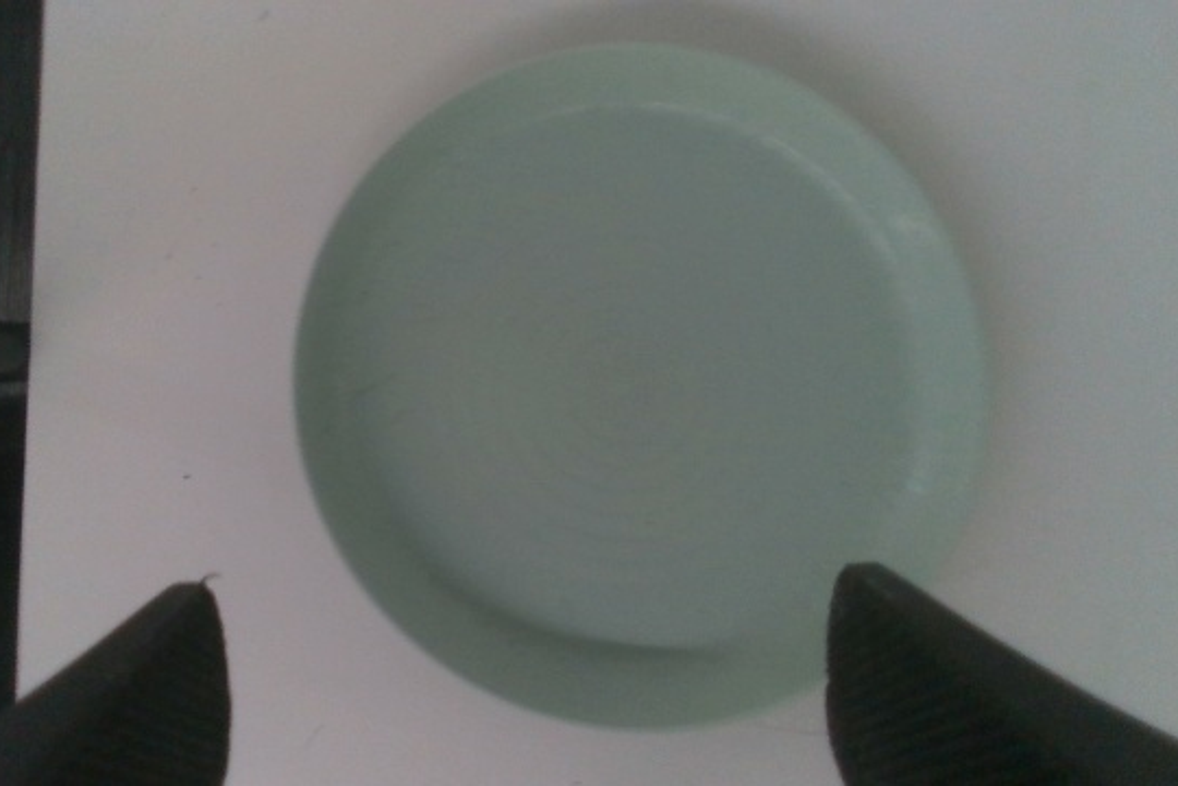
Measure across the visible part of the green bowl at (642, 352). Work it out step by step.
Actual span ≈ 18.8 cm
Opposite edges: (396, 618), (879, 145)
Span in pixels = √((879 − 396)² + (618 − 145)²) = 676 px
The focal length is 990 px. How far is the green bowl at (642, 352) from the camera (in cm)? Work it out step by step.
Depth = focal length × actual span / span in pixels = 990 × 18.8 / 676 = 27.5 cm
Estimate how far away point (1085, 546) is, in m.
0.274
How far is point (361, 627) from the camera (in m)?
0.287
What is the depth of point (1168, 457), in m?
0.272
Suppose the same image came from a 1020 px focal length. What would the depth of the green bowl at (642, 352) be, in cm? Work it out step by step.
Depth = focal length × actual span / span in pixels = 1020 × 18.8 / 676 = 28.4 cm
